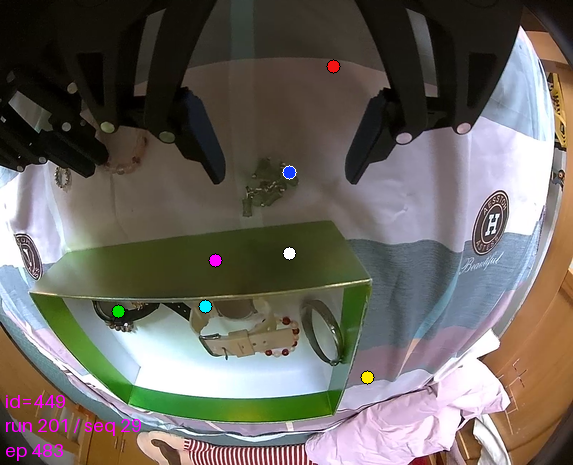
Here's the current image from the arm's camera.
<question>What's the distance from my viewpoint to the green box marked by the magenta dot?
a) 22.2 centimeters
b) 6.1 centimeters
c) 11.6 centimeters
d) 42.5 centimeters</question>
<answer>c) 11.6 centimeters</answer>
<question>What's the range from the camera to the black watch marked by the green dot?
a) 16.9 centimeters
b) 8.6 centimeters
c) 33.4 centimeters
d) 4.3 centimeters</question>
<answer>a) 16.9 centimeters</answer>
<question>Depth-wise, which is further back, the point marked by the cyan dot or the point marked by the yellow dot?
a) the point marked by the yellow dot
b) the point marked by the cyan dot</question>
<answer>a) the point marked by the yellow dot</answer>
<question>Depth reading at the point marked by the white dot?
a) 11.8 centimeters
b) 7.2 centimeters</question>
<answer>a) 11.8 centimeters</answer>
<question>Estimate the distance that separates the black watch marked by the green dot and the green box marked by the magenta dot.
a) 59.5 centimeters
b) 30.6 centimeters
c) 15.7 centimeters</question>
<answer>c) 15.7 centimeters</answer>
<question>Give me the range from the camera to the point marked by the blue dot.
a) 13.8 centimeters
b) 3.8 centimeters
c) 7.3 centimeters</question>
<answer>a) 13.8 centimeters</answer>
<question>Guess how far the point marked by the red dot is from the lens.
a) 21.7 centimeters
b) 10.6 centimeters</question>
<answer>b) 10.6 centimeters</answer>
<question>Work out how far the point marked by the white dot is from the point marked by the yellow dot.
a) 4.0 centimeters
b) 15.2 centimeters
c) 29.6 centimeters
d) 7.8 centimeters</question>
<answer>c) 29.6 centimeters</answer>
